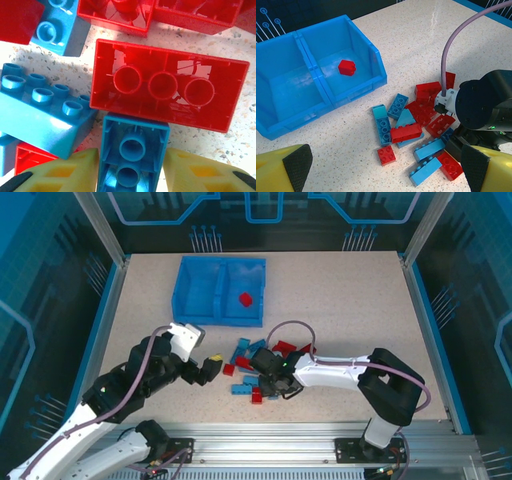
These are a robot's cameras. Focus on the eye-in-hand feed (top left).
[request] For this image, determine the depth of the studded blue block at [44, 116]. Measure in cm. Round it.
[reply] The studded blue block at [44, 116] sits about 7cm away.
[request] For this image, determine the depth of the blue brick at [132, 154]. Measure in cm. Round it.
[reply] The blue brick at [132, 154] sits about 8cm away.
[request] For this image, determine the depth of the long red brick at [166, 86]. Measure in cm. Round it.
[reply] The long red brick at [166, 86] sits about 8cm away.
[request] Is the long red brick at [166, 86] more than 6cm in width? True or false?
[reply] False
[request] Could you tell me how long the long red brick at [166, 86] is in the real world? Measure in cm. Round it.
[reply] 6cm.
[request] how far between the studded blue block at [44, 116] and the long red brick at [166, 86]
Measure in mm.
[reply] About 59mm apart.
